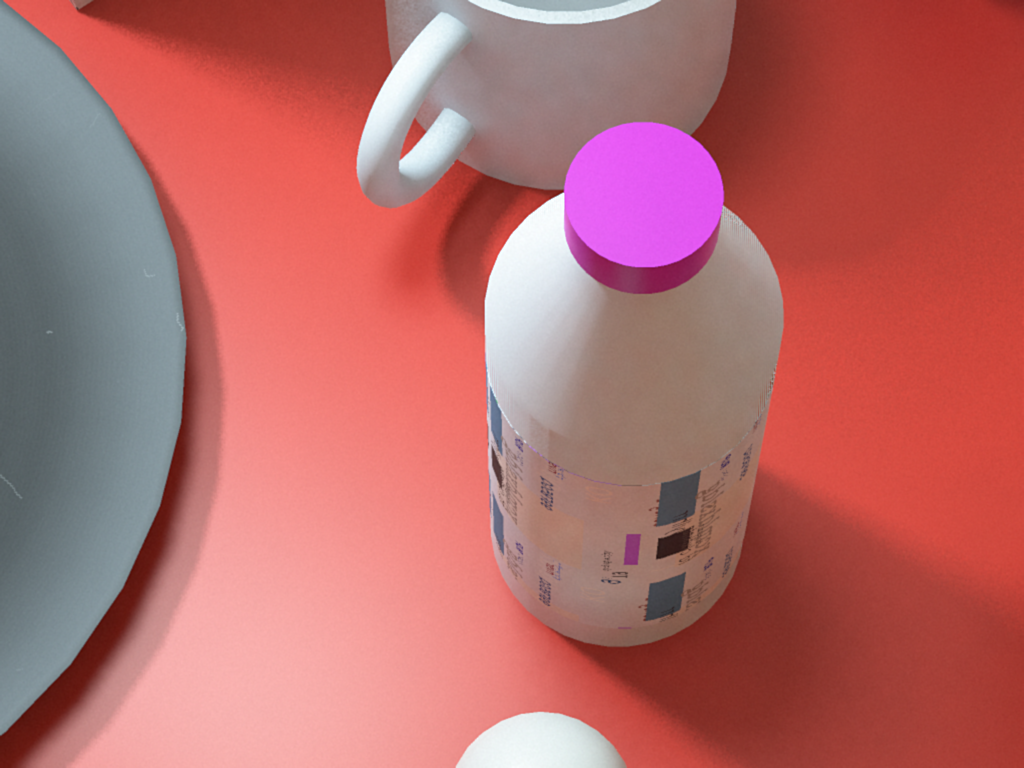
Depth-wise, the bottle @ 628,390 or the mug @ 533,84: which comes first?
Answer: Going with the bottle.
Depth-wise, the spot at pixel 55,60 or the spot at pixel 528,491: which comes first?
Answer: Going with the spot at pixel 528,491.
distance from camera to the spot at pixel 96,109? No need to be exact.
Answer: About 33 inches from the camera.
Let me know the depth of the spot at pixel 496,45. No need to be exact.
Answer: I'd say 30 inches.
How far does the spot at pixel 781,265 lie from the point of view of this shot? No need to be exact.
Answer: 33 inches or so.
